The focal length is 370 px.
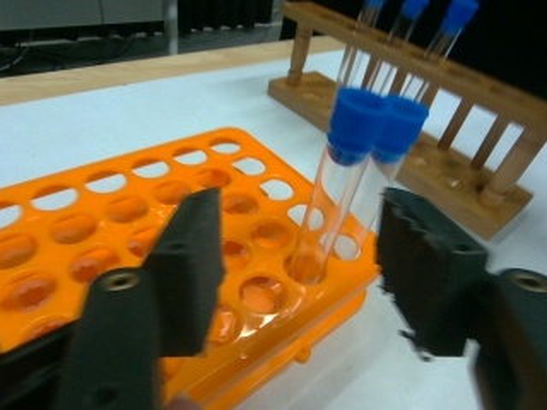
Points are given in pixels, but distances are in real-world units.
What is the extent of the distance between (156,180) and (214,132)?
2.12 inches

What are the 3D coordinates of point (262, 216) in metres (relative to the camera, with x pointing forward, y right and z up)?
(0.171, -0.005, -0.005)

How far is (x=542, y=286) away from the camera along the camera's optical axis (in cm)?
6.8

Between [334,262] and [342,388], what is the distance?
0.059 meters

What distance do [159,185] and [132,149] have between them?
115 millimetres

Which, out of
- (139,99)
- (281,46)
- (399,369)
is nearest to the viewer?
(399,369)

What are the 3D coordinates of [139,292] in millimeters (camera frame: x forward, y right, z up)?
(65, -24, -15)

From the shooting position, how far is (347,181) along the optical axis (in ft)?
0.398

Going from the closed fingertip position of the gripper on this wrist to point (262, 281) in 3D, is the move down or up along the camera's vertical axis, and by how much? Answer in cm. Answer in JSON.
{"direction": "down", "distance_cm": 2.2}

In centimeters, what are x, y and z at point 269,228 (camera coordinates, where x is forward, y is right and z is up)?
(16.8, -0.2, -1.0)

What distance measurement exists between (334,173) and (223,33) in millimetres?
2502

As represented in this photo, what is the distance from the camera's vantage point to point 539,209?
29.7cm

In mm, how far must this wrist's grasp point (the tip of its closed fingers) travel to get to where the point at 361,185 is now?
37

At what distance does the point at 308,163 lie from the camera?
29.5 cm

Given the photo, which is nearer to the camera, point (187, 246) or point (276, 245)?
point (187, 246)

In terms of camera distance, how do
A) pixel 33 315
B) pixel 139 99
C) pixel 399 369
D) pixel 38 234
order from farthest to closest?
pixel 139 99 → pixel 399 369 → pixel 38 234 → pixel 33 315

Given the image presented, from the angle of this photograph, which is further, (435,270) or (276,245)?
(276,245)

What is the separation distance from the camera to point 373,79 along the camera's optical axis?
31.8cm

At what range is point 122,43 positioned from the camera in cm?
195.8

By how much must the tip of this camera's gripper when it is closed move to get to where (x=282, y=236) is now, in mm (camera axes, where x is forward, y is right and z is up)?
(52, -3, -6)

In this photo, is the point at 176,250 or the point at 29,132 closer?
the point at 176,250

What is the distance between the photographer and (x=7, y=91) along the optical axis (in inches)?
13.52

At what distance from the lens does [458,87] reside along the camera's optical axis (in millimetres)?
238

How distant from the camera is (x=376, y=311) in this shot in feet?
0.654

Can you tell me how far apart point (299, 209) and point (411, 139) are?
0.247 ft

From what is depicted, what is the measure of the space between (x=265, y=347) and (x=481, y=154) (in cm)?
24.9

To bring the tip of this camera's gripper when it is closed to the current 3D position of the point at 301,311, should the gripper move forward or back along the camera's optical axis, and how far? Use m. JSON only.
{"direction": "forward", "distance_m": 0.022}
